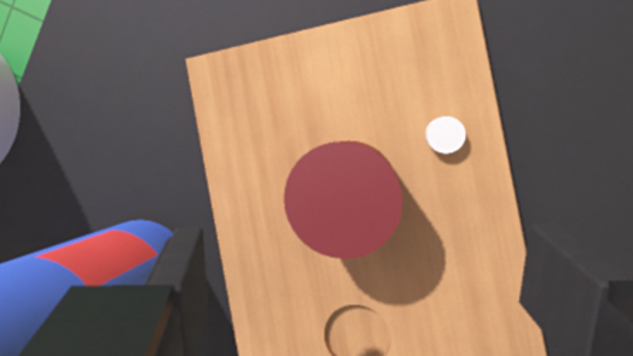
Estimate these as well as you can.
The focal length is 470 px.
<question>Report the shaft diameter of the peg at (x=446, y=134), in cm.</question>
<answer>1.4</answer>
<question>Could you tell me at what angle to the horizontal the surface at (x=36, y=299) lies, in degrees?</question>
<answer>90</answer>
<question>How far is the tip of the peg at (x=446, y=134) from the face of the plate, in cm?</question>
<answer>0.8</answer>
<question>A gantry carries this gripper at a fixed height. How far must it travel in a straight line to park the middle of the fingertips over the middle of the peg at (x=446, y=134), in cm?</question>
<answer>4.4</answer>
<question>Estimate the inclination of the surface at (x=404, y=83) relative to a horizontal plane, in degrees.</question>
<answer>0</answer>
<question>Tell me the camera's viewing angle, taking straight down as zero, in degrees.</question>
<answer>9</answer>
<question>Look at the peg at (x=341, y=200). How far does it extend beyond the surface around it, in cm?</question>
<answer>4.2</answer>
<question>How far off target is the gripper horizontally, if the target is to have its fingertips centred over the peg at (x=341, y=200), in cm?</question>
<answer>1.4</answer>
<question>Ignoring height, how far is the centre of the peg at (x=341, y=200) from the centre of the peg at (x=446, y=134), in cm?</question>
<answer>4.3</answer>
